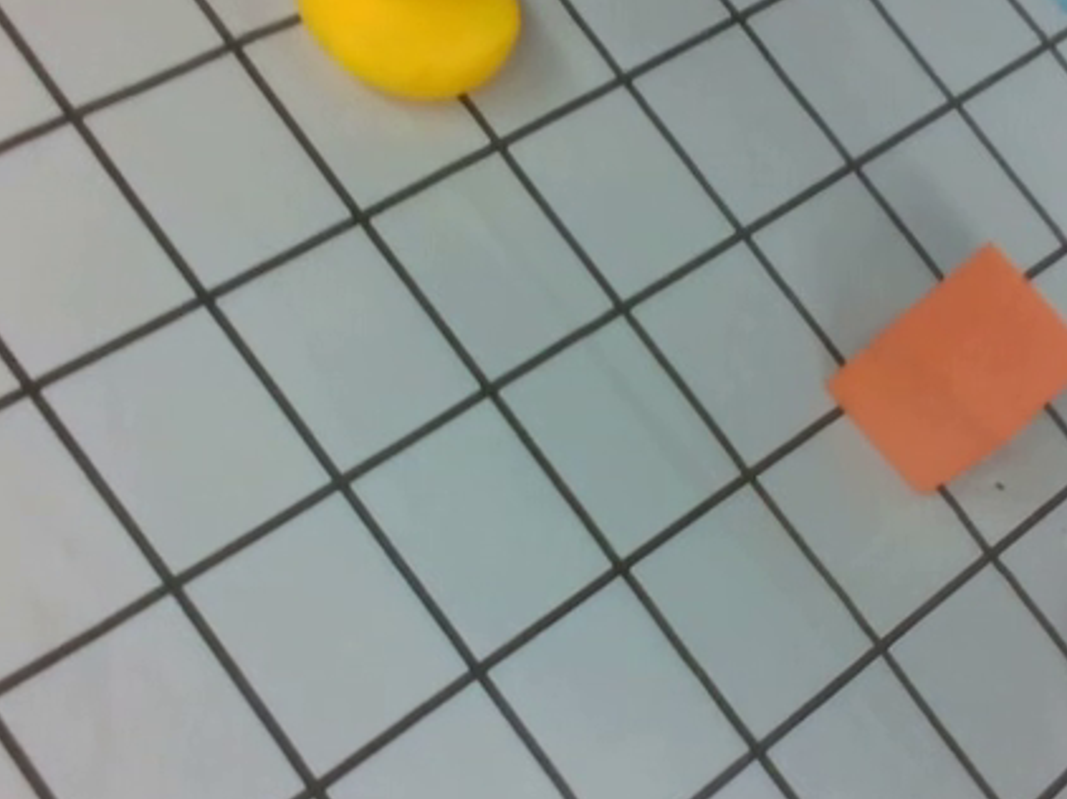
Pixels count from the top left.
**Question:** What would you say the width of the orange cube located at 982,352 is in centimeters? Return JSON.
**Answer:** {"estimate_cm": 4.9}

